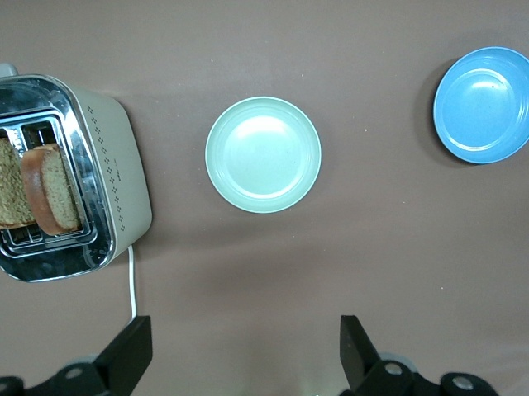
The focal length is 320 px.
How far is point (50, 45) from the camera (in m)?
0.521
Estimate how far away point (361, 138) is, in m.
0.574
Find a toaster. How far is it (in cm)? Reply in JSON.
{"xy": [45, 110], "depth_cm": 36.8}
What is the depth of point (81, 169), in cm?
38.2
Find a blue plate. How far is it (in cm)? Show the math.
Pixel: (482, 96)
Edges: (481, 49), (481, 162)
Apparent span = 162 - 49 = 113 px
Real span ≈ 19.4 cm
Depth = focal length × real span / apparent span = 320 × 19.4 / 113 = 54.9 cm
